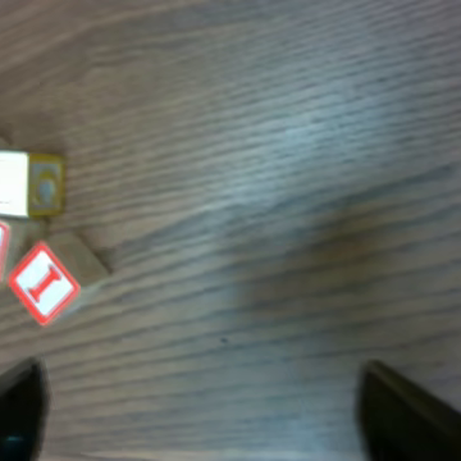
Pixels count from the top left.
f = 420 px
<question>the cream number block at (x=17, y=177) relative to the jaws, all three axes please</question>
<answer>left by 3.3 in, up by 0.5 in and forward by 4.4 in</answer>
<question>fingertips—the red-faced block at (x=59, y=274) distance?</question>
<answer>4.5 in</answer>
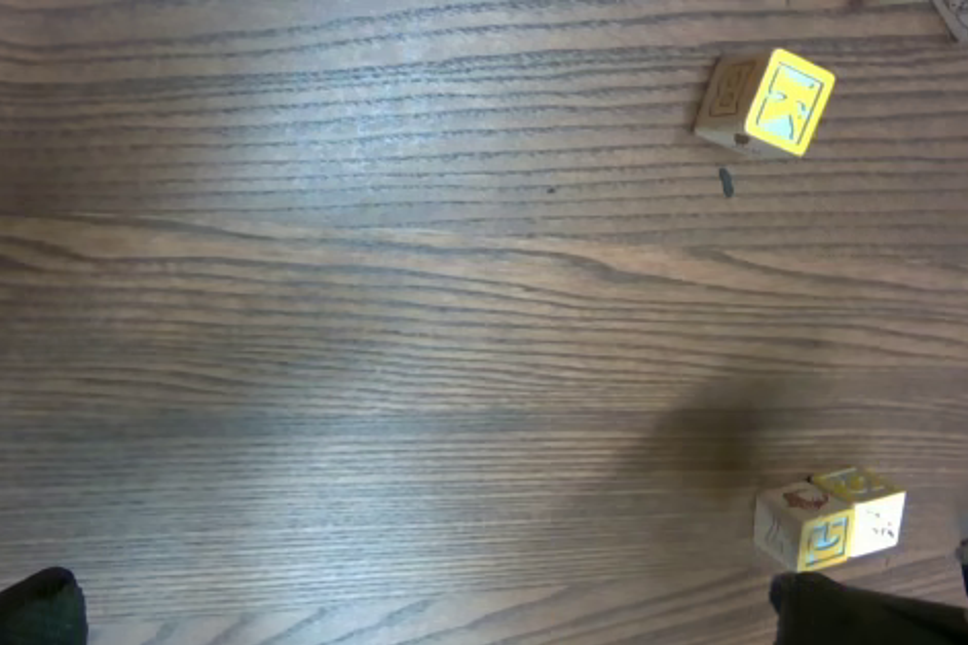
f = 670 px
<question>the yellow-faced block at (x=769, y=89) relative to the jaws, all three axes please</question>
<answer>right by 4.8 in, up by 2.3 in and forward by 7.2 in</answer>
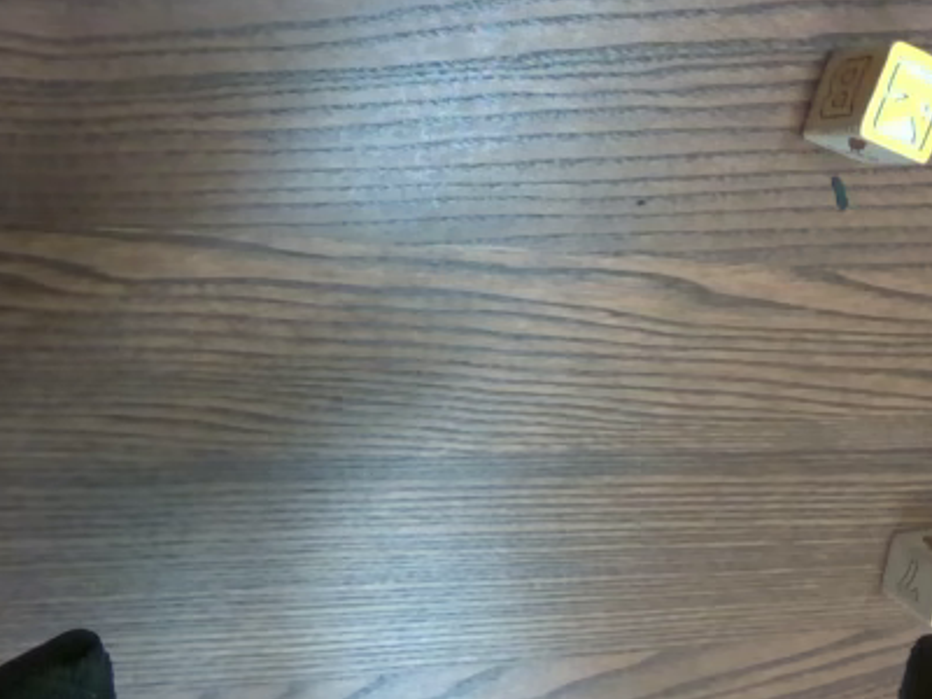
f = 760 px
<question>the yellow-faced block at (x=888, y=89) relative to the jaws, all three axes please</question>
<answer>right by 4.9 in, up by 2.3 in and forward by 7.2 in</answer>
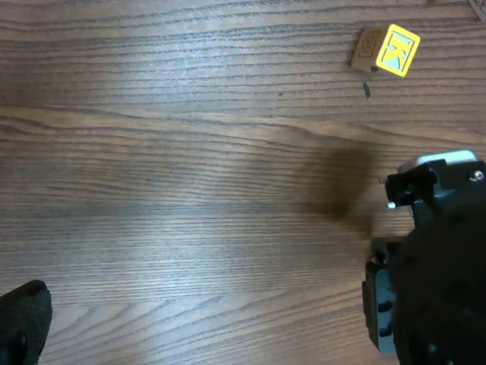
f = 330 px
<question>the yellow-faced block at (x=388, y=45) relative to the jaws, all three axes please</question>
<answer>right by 4.9 in, up by 2.3 in and forward by 7.2 in</answer>
